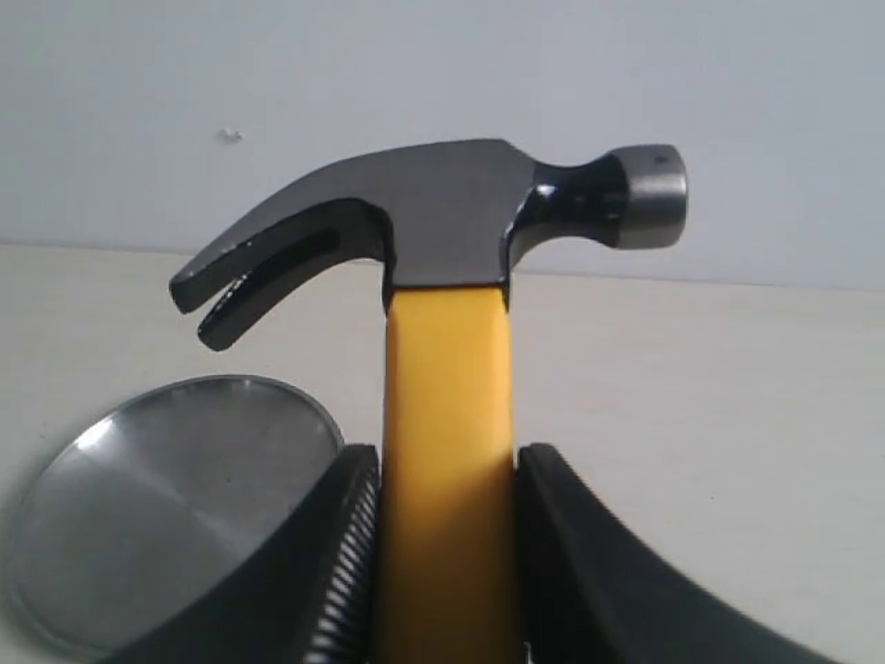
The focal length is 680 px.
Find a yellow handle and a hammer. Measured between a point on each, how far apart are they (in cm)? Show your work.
Yellow handle: at (447, 609), depth ~ 8.7 cm
Hammer: at (450, 215), depth ~ 11.4 cm
Difference across the image ~ 5.4 cm
Depth difference = 11.4 - 8.7 = 2.7 cm
Total distance = sqrt(difference across the image**2 + depth difference**2) = sqrt(5.4**2 + 2.7**2) = 6.0 cm
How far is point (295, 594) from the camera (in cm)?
7.3
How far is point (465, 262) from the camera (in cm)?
10.9
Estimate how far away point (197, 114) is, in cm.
58.8
